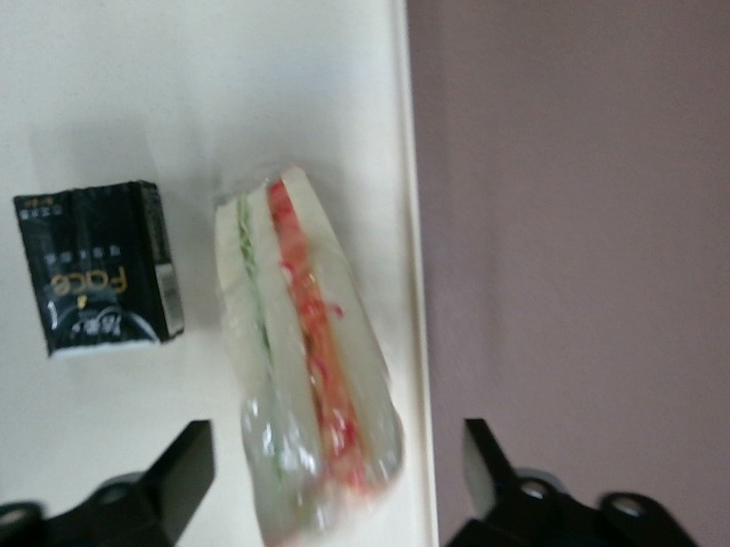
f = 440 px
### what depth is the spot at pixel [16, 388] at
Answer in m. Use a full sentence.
The distance between the lens and the spot at pixel [16, 388] is 0.218 metres.

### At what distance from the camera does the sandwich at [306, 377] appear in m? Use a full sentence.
The distance between the lens and the sandwich at [306, 377] is 0.140 metres.

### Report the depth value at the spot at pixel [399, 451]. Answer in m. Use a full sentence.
Along the camera's viewing axis, the spot at pixel [399, 451] is 0.135 metres out.

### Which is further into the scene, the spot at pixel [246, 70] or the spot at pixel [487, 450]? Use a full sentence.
Ranking the spot at pixel [246, 70] and the spot at pixel [487, 450] by depth, the farther comes out as the spot at pixel [246, 70].

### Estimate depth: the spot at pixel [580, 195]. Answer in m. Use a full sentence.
The range from the camera to the spot at pixel [580, 195] is 0.222 metres.

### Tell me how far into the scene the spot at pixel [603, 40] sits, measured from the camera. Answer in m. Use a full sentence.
From where the picture was taken, the spot at pixel [603, 40] is about 0.213 metres away.

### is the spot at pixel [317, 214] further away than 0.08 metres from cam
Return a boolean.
true

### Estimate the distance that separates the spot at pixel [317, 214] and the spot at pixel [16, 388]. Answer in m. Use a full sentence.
The direct distance between the spot at pixel [317, 214] and the spot at pixel [16, 388] works out to 0.178 metres.

